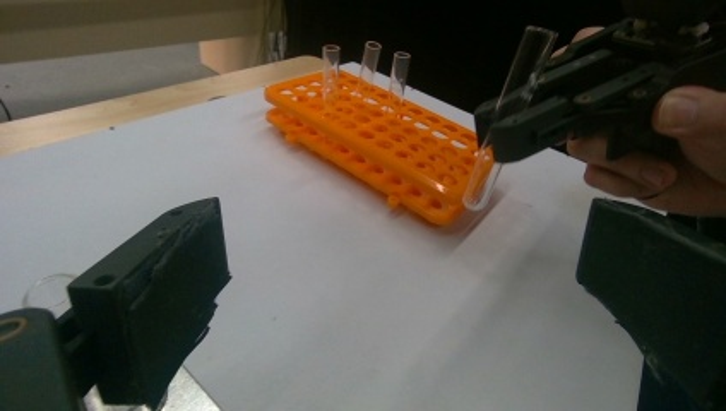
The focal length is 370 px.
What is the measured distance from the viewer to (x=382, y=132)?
0.361 meters

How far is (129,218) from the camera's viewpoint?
0.957 ft

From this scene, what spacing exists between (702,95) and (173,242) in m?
0.225

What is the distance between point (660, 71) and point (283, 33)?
1.570 meters

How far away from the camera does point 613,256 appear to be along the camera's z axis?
8.4cm

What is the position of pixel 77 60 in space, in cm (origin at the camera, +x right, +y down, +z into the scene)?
(-149.6, -76.1, 193.4)

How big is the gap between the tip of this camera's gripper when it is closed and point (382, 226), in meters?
0.220

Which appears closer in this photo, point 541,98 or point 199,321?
point 199,321

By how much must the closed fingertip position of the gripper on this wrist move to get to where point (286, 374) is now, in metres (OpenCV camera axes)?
(-0.055, 0.098, 0.107)

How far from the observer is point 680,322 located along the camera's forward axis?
70 mm

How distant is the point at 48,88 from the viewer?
167.6 cm

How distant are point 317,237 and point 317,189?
0.212ft

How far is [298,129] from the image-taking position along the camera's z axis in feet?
1.301

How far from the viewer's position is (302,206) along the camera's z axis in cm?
33.5

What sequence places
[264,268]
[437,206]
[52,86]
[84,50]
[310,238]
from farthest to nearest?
1. [52,86]
2. [84,50]
3. [437,206]
4. [310,238]
5. [264,268]

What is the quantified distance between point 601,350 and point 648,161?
137mm

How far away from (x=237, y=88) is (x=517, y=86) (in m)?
0.454

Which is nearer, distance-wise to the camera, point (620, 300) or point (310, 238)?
point (620, 300)

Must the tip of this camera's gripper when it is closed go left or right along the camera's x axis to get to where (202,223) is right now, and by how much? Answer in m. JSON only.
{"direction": "left", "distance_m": 0.045}

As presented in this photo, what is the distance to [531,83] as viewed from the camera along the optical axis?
0.185 m

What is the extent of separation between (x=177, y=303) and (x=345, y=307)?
197mm

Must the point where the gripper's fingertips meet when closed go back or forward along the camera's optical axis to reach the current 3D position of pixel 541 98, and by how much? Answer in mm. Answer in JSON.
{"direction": "forward", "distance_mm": 96}

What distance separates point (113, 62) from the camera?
1977 millimetres

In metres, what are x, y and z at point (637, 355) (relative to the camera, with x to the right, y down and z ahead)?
(0.198, 0.108, 0.266)

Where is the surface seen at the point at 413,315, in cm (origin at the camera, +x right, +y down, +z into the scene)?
(3.6, 7.8, 26.4)

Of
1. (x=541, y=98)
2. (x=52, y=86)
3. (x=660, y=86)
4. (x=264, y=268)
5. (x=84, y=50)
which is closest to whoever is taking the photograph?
(x=660, y=86)

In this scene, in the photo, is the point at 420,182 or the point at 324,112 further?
the point at 324,112
